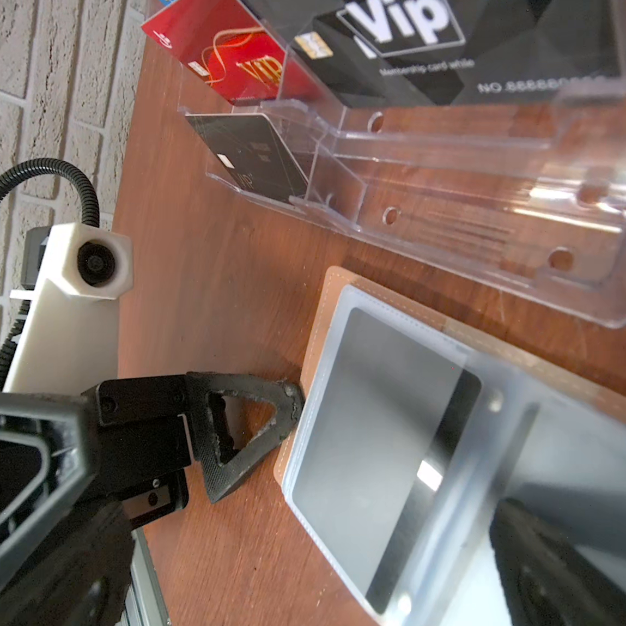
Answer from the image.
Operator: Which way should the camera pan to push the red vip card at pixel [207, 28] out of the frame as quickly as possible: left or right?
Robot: right
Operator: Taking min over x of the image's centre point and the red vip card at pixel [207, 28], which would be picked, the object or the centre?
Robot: the object
